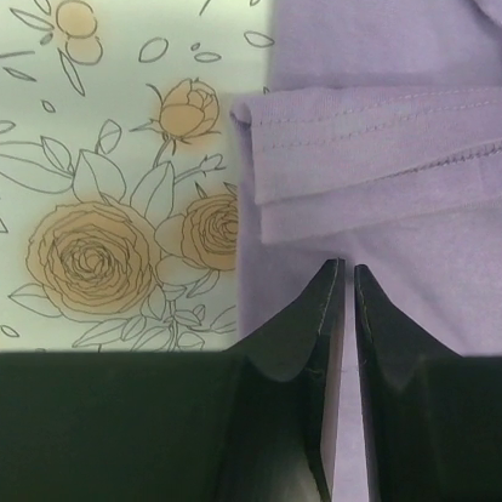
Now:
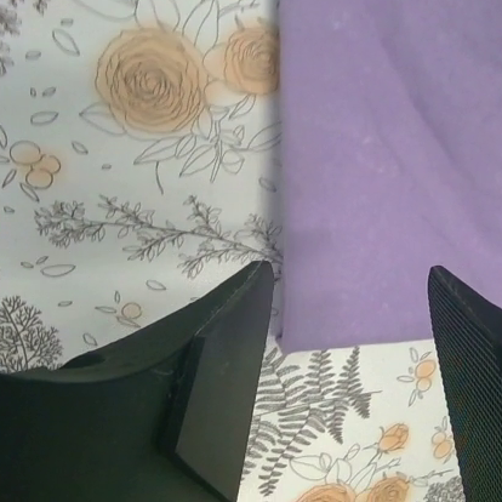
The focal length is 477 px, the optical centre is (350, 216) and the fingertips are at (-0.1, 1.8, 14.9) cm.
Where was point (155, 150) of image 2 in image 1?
[97, 333]
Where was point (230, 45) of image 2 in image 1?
[189, 215]
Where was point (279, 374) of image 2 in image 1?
out of view
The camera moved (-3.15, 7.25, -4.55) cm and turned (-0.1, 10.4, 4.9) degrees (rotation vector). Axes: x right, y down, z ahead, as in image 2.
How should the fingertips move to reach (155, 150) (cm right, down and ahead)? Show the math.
Match in image 1: (97, 333)
Lens distortion: small
With the camera's turn undone = (97, 333) rotated by (0.1, -10.4, -4.9) degrees = (-14, 374)
Shift in y = 374 - 150 = 224 px
Pixels from centre = 374 - 216 = 158 px
Depth = (focal length * move down - pixels from centre * move ahead) / shift = (477 * 7.25 - 158 * (-4.55)) / 224 = (3458.25 - (-718.9)) / 224 = 4177.15 / 224 = 18.6 cm
Right of the camera = (x - centre x) * depth / focal length = (155 - 350) * 18.6 / 477 = -7.6 cm
Down from the camera = (y - centre y) * depth / focal length = (150 - 216) * 18.6 / 477 = -2.6 cm
Offset = (right, down, depth) - fingertips = (-7.6, -2.6, 18.6) - (-0.1, 1.8, 14.9) = (-7.5, -4.4, 3.7) cm
Between the fingers? no
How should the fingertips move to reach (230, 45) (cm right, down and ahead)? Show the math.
Match in image 1: (189, 215)
Lens distortion: small
With the camera's turn undone = (189, 215) rotated by (0.1, -10.4, -4.9) degrees = (86, 233)
Shift in y = 233 - 45 = 188 px
Pixels from centre = 233 - 216 = 17 px
Depth = (focal length * move down - pixels from centre * move ahead) / shift = (477 * 7.25 - 17 * (-4.55)) / 188 = (3458.25 - (-77.35)) / 188 = 3535.6 / 188 = 18.8 cm
Right of the camera = (x - centre x) * depth / focal length = (230 - 350) * 18.8 / 477 = -4.7 cm
Down from the camera = (y - centre y) * depth / focal length = (45 - 216) * 18.8 / 477 = -6.7 cm
Offset = (right, down, depth) - fingertips = (-4.7, -6.7, 18.8) - (-0.1, 1.8, 14.9) = (-4.6, -8.5, 3.9) cm
Between the fingers? no
